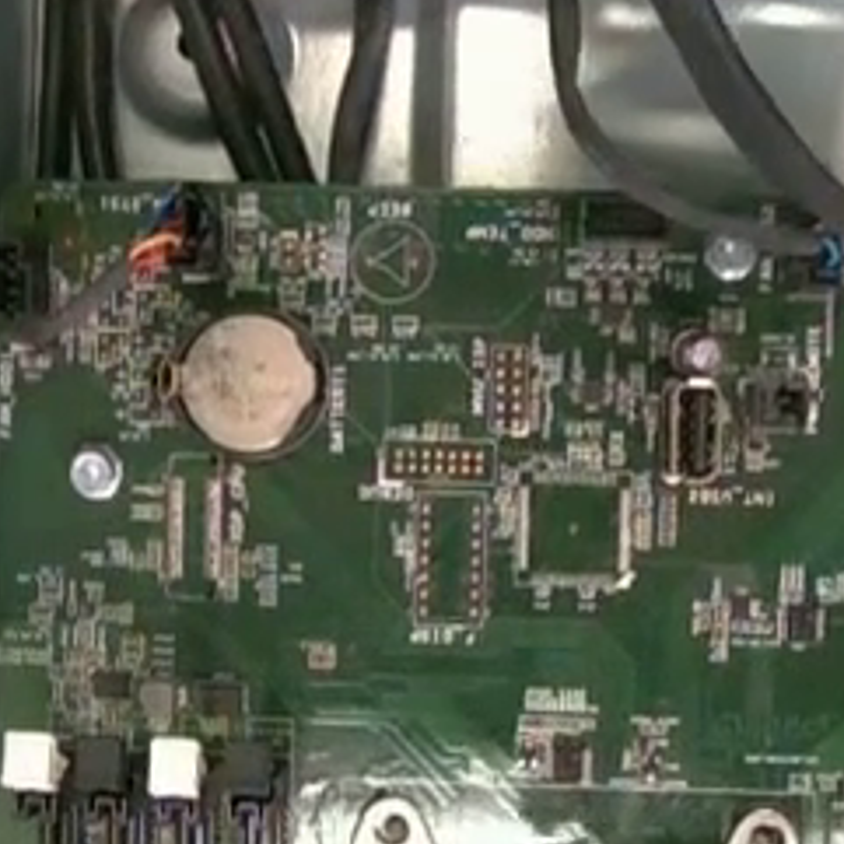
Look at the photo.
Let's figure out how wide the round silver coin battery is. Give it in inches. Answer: 0.9 inches
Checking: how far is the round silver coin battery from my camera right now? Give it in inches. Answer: 8.0 inches
